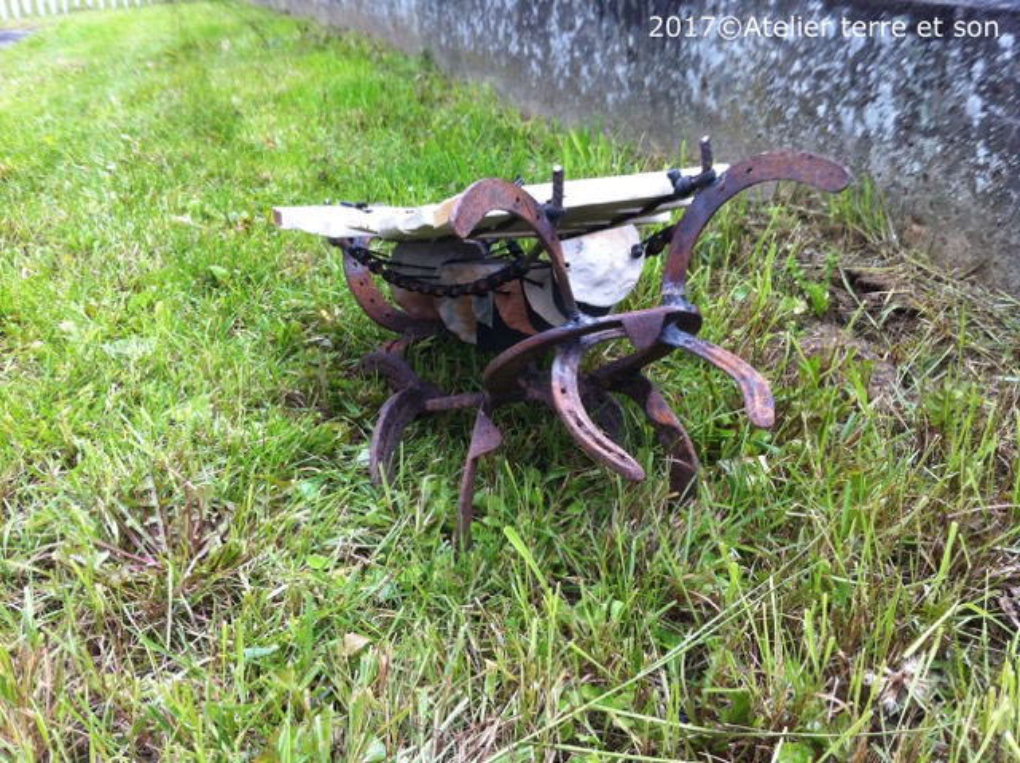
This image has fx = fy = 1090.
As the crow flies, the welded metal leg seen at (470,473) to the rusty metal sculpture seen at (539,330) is 0.107 m.
